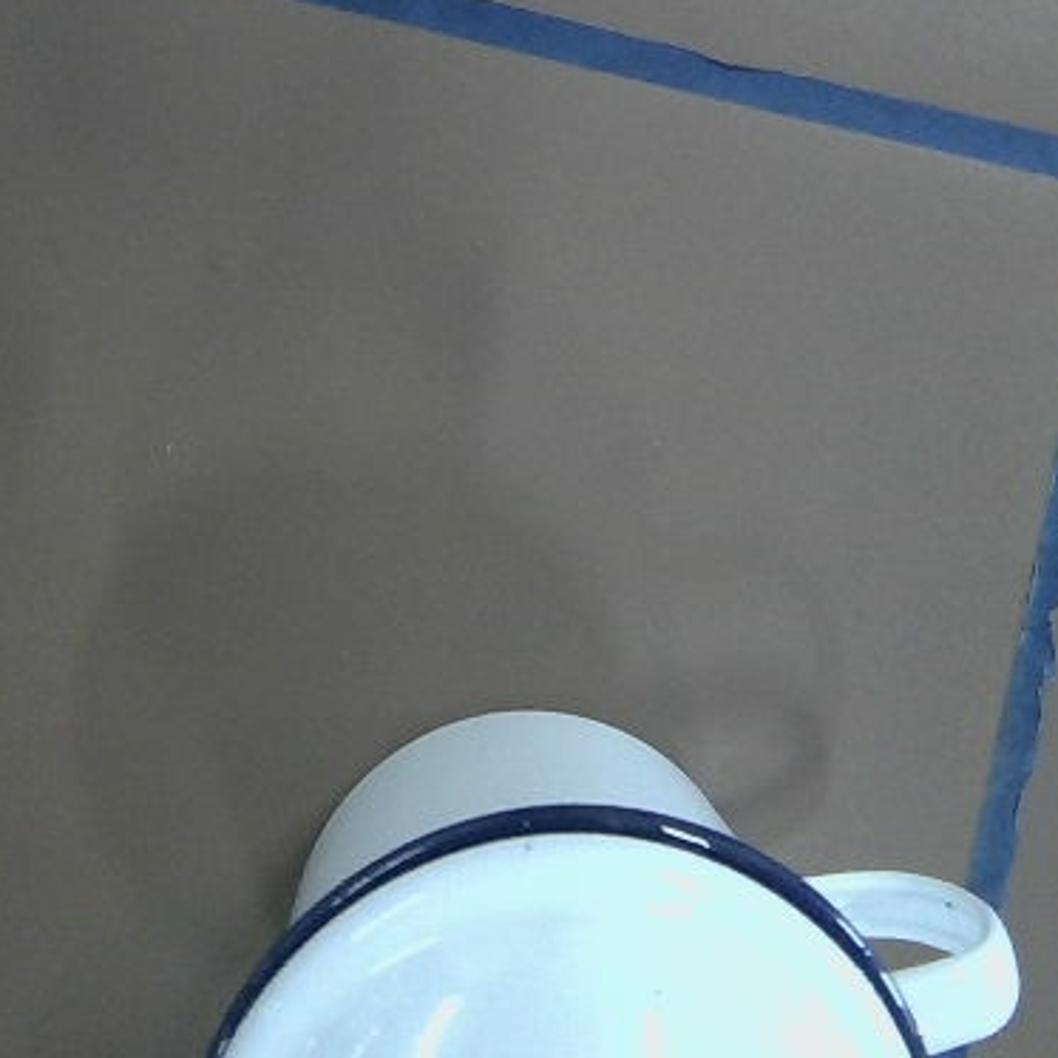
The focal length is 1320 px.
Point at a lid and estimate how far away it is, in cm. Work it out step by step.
Position in the image: (582, 931)
Opposite edges: (287, 933), (855, 933)
Apparent span = 855 - 287 = 568 px
True span: about 8.3 cm
Depth = focal length * true span / apparent span = 1320 * 8.3 / 568 = 19.3 cm
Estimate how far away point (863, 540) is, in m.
0.29
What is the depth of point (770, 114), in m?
0.29
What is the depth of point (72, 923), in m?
0.28
